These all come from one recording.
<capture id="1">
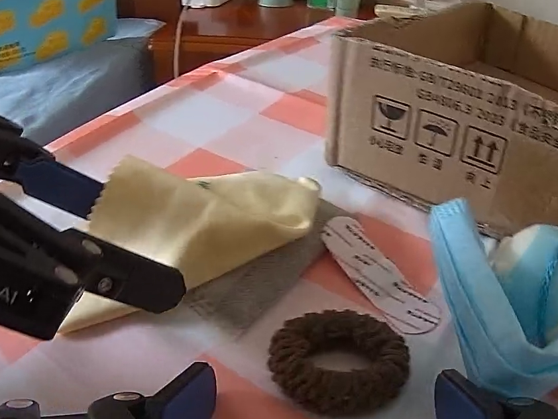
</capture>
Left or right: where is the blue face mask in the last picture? right
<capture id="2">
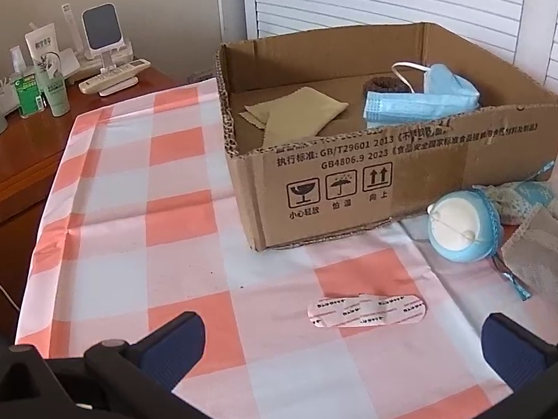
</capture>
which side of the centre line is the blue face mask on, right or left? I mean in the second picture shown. right
